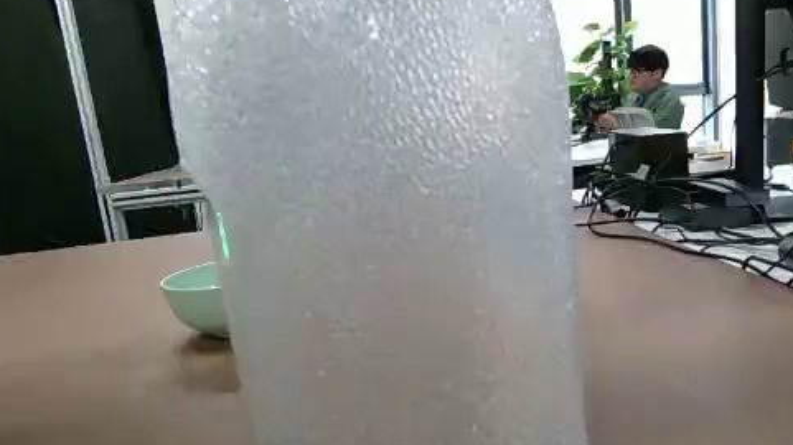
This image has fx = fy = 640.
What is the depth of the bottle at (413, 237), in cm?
13.2
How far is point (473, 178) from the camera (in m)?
0.121
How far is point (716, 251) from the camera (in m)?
0.729
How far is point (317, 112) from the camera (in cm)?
11.4
